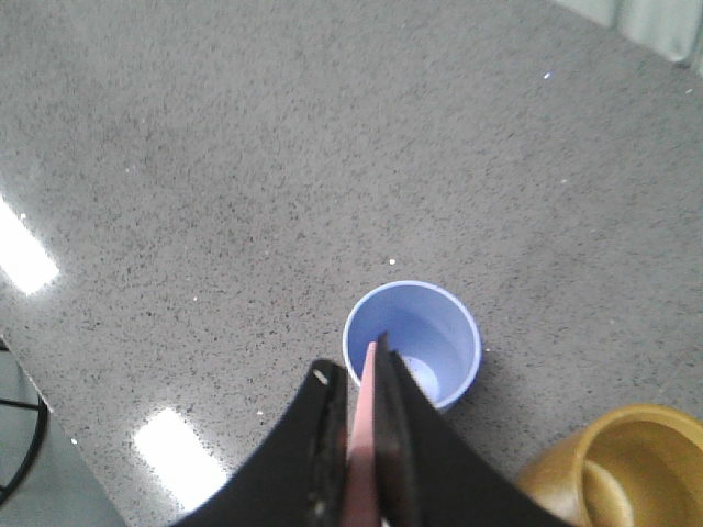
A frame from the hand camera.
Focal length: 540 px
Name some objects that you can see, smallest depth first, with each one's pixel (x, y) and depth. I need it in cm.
- yellow mug: [639, 464]; 31.5 cm
- blue cup: [437, 339]; 37.1 cm

